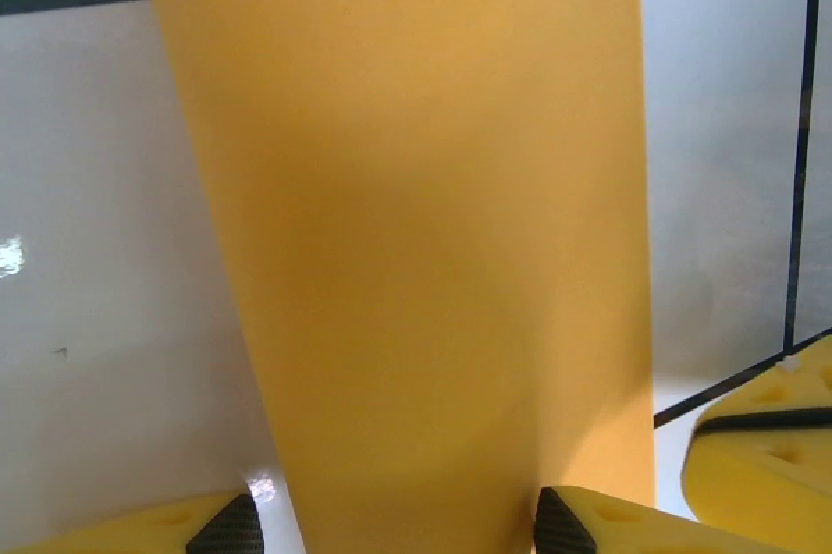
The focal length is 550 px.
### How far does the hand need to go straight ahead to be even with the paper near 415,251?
For the fingertips to be even with the paper near 415,251, the arm must advance 1.2 cm.

